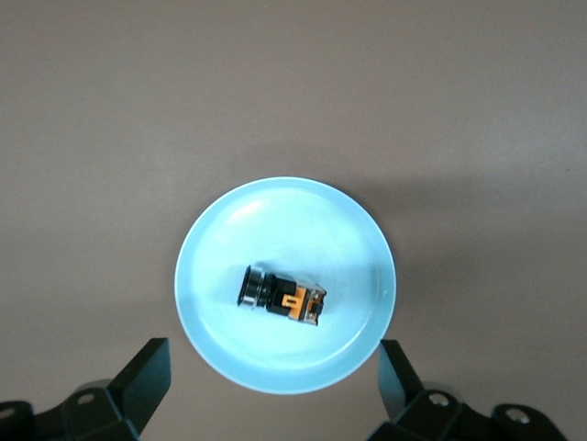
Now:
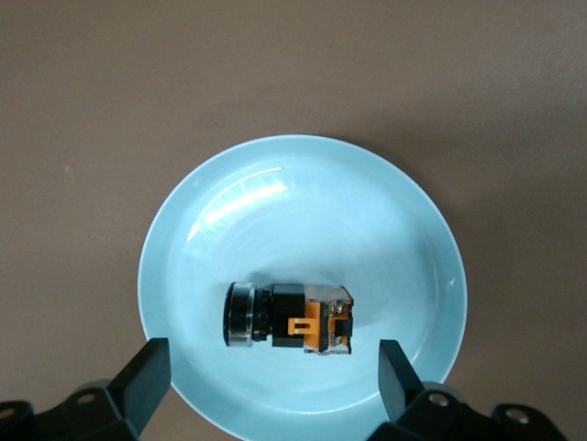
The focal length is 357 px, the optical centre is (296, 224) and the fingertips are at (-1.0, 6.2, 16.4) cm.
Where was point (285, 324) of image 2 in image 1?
[281, 298]
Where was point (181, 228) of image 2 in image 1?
[216, 220]
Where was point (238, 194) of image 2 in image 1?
[262, 208]
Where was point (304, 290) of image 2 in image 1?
[295, 279]
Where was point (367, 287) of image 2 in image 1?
[333, 287]
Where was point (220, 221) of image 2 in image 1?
[245, 223]
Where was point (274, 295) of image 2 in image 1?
[276, 278]
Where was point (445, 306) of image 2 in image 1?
[379, 307]
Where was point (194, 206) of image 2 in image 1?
[230, 209]
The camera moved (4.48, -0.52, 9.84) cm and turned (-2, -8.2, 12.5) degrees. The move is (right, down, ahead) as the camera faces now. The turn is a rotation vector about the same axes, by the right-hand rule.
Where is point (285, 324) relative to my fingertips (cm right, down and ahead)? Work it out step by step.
Match in image 1: (281, 298)
Lens distortion: small
With the camera's turn undone = (281, 298) rotated by (2, 8.2, -12.5) degrees = (347, 282)
Shift in x = 347 - 285 = 62 px
Pixels from centre = 347 - 296 = 51 px
Depth = (focal length * move right - pixels from centre * move ahead) / shift = (357 * 4.48 - 51 * 9.84) / 62 = (1599.36 - 501.84) / 62 = 1097.52 / 62 = 17.7 cm
Right of the camera = (x - centre x) * depth / focal length = (285 - 296) * 17.7 / 357 = -0.5 cm
Down from the camera = (y - centre y) * depth / focal length = (324 - 224) * 17.7 / 357 = 5.0 cm
From the fingertips = (right, down, depth) - fingertips = (-0.5, 5.0, 17.7) - (-1.0, 6.2, 16.4) = (0.5, -1.2, 1.3) cm
Between the fingers? maybe
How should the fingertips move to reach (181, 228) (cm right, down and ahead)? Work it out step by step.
Match in image 1: (216, 220)
Lens distortion: small
With the camera's turn undone = (216, 220) rotated by (2, 8.2, -12.5) degrees = (268, 219)
Shift in x = 268 - 181 = 87 px
Pixels from centre = 268 - 296 = -28 px
Depth = (focal length * move right - pixels from centre * move ahead) / shift = (357 * 4.48 - (-28) * 9.84) / 87 = (1599.36 - (-275.52)) / 87 = 1874.88 / 87 = 21.6 cm
Right of the camera = (x - centre x) * depth / focal length = (181 - 296) * 21.6 / 357 = -7.0 cm
Down from the camera = (y - centre y) * depth / focal length = (228 - 224) * 21.6 / 357 = 0.2 cm
From the fingertips = (right, down, depth) - fingertips = (-7.0, 0.2, 21.6) - (-1.0, 6.2, 16.4) = (-6.0, -6.0, 5.2) cm
Between the fingers? no
